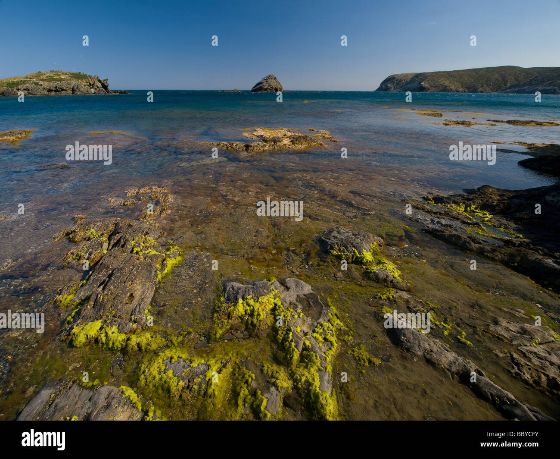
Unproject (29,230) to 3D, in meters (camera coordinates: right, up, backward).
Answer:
(-11.98, -0.03, -11.37)

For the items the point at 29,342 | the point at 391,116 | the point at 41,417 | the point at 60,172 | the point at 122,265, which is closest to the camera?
the point at 41,417

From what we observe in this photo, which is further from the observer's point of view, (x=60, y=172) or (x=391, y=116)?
(x=391, y=116)

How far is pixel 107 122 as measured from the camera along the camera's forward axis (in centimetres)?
4544

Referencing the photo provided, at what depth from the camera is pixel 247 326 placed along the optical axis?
6.98 metres

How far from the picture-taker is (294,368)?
228 inches

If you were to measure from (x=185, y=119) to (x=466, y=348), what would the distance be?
191 feet

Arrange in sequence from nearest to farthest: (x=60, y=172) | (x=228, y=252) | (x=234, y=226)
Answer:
(x=228, y=252) < (x=234, y=226) < (x=60, y=172)

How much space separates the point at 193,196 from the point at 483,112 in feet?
279

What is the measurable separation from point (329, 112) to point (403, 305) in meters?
72.3

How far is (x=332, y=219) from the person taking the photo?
13.2 metres

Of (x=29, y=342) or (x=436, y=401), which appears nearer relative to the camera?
(x=436, y=401)

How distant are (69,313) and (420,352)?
33.0 ft

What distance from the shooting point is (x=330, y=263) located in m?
9.73

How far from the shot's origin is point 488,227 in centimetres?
1258

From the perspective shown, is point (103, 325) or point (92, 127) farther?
point (92, 127)

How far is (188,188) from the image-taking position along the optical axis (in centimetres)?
1705

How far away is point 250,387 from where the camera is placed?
5.37 meters

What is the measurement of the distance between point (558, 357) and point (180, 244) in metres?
12.7

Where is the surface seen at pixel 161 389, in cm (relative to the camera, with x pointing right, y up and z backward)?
(-264, -357, -530)

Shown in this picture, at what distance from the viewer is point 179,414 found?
4941 mm

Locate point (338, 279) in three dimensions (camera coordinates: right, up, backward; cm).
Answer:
(222, -188, -898)

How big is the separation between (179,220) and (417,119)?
5953 centimetres
